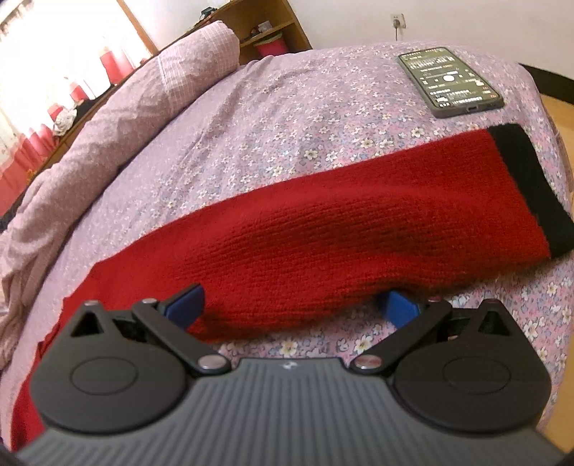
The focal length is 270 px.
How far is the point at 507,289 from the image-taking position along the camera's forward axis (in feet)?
0.346

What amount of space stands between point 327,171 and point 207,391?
6.54 inches

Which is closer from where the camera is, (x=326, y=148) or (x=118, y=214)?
(x=326, y=148)

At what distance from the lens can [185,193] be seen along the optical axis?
0.290 metres

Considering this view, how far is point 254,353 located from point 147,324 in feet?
0.275

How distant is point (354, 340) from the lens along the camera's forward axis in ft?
0.421

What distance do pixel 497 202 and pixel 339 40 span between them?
176.6cm

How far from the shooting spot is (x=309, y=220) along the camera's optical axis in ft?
0.515

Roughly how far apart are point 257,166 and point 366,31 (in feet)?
5.007

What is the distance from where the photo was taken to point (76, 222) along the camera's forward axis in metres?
0.565

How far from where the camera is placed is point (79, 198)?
52.9 centimetres

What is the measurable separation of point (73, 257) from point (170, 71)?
0.543 metres

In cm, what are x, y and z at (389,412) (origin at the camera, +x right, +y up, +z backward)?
(1.9, -3.8, -4.0)

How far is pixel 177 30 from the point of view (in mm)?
1963

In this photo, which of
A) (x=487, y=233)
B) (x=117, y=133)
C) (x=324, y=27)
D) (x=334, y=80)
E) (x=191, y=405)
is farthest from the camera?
(x=324, y=27)

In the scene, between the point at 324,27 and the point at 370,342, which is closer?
the point at 370,342

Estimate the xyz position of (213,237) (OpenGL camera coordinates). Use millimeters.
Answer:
(-57, -11, -189)

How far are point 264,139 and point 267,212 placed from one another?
0.135 metres

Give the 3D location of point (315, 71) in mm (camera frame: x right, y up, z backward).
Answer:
(36, 218, -345)

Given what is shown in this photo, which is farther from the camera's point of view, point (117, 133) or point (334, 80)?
point (117, 133)

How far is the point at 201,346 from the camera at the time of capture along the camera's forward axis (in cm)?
6.4

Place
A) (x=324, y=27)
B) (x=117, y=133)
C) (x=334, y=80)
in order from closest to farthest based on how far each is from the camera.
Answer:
(x=334, y=80) → (x=117, y=133) → (x=324, y=27)

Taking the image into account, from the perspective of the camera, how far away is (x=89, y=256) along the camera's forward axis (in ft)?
1.226
